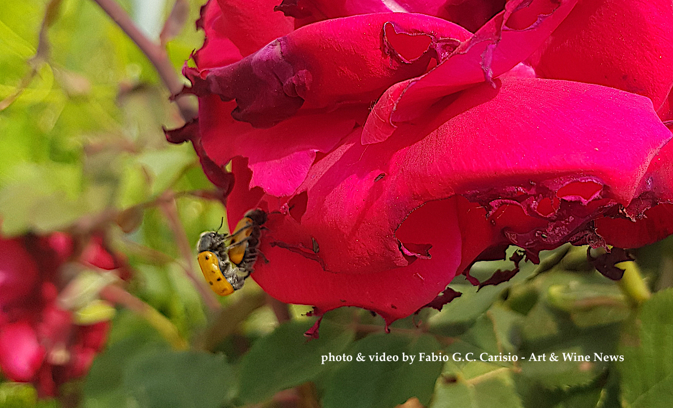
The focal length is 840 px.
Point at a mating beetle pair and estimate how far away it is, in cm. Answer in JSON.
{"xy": [231, 253], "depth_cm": 14.1}
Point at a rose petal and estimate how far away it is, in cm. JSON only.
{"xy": [329, 64], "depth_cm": 11.5}
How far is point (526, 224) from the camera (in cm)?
11.5
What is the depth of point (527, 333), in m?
0.167
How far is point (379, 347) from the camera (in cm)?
16.1
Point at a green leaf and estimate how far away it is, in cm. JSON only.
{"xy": [288, 359], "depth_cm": 16.4}
